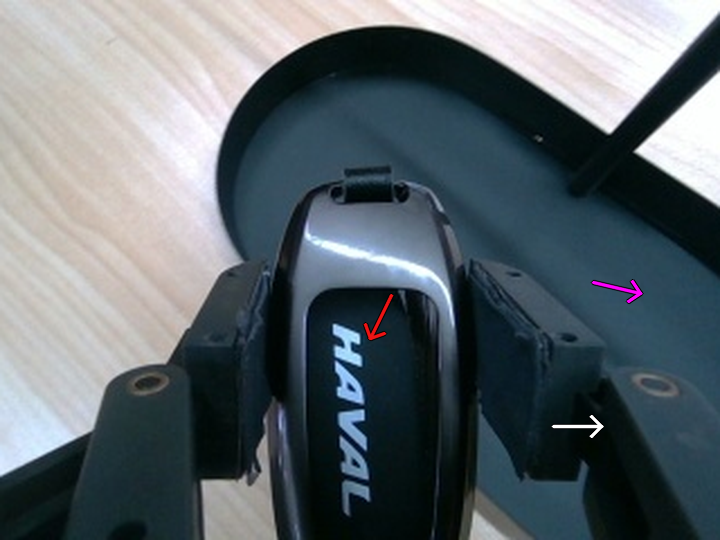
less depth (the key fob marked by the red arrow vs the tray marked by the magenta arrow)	the key fob
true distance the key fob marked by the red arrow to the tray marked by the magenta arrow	19.4 cm
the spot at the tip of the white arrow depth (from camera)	6.8 cm
